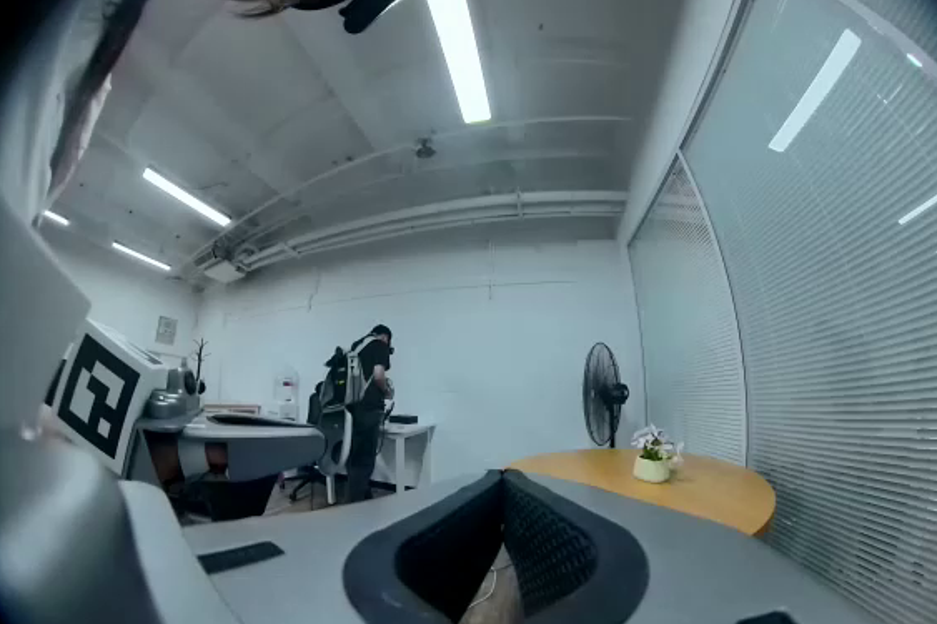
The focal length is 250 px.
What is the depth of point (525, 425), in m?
2.23
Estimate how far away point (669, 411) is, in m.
1.46
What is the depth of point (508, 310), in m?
2.48
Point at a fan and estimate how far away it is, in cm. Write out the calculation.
Location: (606, 395)
Edges: (583, 395), (628, 395)
Apparent span = 628 - 583 = 45 px
Actual span ~ 33.5 cm
Distance = focal length * actual span / apparent span = 250 * 33.5 / 45 = 186.1 cm
